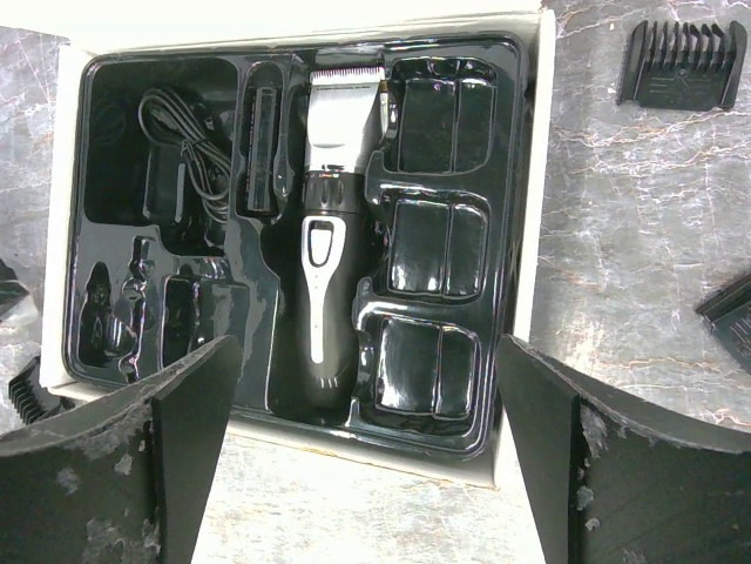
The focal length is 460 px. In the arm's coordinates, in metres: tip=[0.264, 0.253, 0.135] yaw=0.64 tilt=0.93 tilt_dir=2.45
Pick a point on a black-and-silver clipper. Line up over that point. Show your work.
Black-and-silver clipper: pixel (347, 112)
Where the gripper would land: (417, 329)
Gap right in the picture: about -0.035 m
Gap up in the picture: about 0.111 m
Picture right, in the arm's axes = (cos(yaw), sin(yaw)) = (cos(0.64), sin(0.64)) = (0.802, 0.597)
Picture up, in the arm's axes = (-sin(yaw), cos(yaw)) = (-0.597, 0.802)
Move = gap right * picture right + gap up * picture up = -0.035 * (0.802, 0.597) + 0.111 * (-0.597, 0.802) = (-0.094, 0.068) m
Target = tip + move = (0.264, 0.253) + (-0.094, 0.068) = (0.170, 0.321) m
Length of the move = sqrt((-0.094)^2 + 0.068^2) = 0.116 m
Lined up before the move (within 0.02 m)? 0.116 >= 0.02, so no
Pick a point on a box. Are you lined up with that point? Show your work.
Box: pixel (324, 22)
Where the gripper would land: (417, 329)
Gap right in the picture: about -0.040 m
Gap up in the picture: about 0.148 m
Picture right, in the arm's axes = (cos(yaw), sin(yaw)) = (cos(0.64), sin(0.64)) = (0.802, 0.597)
Picture up, in the arm's axes = (-sin(yaw), cos(yaw)) = (-0.597, 0.802)
Move = gap right * picture right + gap up * picture up = -0.040 * (0.802, 0.597) + 0.148 * (-0.597, 0.802) = (-0.120, 0.095) m
Target = tip + move = (0.264, 0.253) + (-0.120, 0.095) = (0.144, 0.348) m
Length of the move = sqrt((-0.120)^2 + 0.095^2) = 0.153 m
Lined up (within 0.02 m)? 0.153 >= 0.02, so no
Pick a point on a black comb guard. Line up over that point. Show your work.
Black comb guard: pixel (678, 67)
Where the gripper would land: (417, 329)
Gap right in the picture: about 0.122 m
Gap up in the picture: about 0.126 m
Picture right, in the arm's axes = (cos(yaw), sin(yaw)) = (cos(0.64), sin(0.64)) = (0.802, 0.597)
Picture up, in the arm's axes = (-sin(yaw), cos(yaw)) = (-0.597, 0.802)
Move = gap right * picture right + gap up * picture up = 0.122 * (0.802, 0.597) + 0.126 * (-0.597, 0.802) = (0.023, 0.174) m
Target = tip + move = (0.264, 0.253) + (0.023, 0.174) = (0.287, 0.427) m
Length of the move = sqrt(0.023^2 + 0.174^2) = 0.176 m
Lined up before the move (within 0.02 m)? 0.176 >= 0.02, so no
